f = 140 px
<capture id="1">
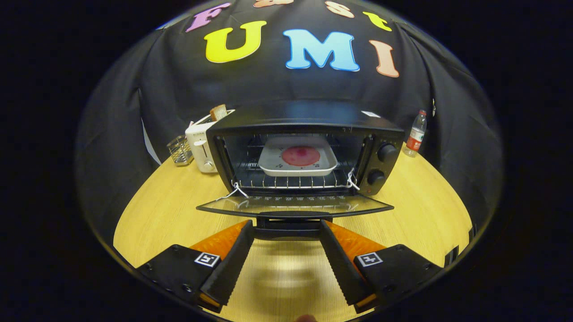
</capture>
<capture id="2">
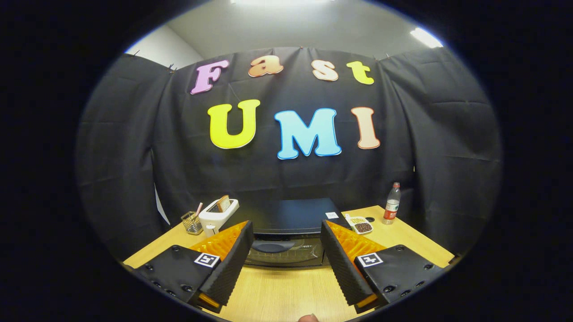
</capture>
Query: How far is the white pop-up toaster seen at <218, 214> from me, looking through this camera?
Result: approximately 42.2 cm
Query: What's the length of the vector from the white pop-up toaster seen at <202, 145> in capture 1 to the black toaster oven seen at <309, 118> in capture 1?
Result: approximately 26.0 cm
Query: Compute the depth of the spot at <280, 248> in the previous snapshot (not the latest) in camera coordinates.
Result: approximately 19.5 cm
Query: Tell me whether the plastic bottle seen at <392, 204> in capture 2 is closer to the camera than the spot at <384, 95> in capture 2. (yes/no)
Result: yes
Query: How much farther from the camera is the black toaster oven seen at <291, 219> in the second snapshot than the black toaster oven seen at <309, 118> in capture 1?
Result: 14.8 cm
